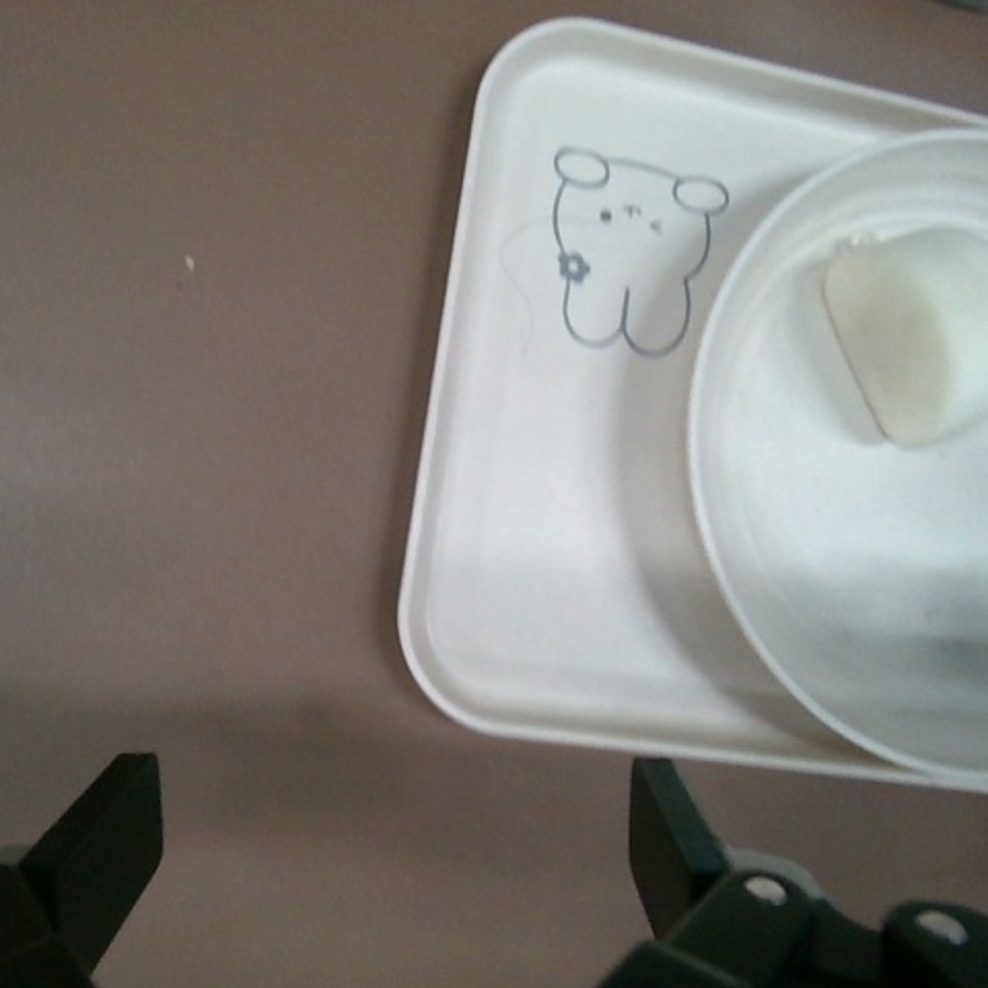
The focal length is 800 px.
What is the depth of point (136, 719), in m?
0.224
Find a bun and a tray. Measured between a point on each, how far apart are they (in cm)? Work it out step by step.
Bun: at (933, 330), depth ≈ 23.7 cm
Tray: at (540, 536), depth ≈ 24.6 cm
Offset across the image ≈ 13.2 cm
Depth offset = 24.6 − 23.7 = 0.9 cm
Distance = √(offset across the image² + depth offset²) = √(13.2² + 0.9²) = 13.2 cm
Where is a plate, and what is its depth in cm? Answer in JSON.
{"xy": [853, 618], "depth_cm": 26.0}
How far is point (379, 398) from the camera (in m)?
0.242
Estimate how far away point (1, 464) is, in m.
0.224
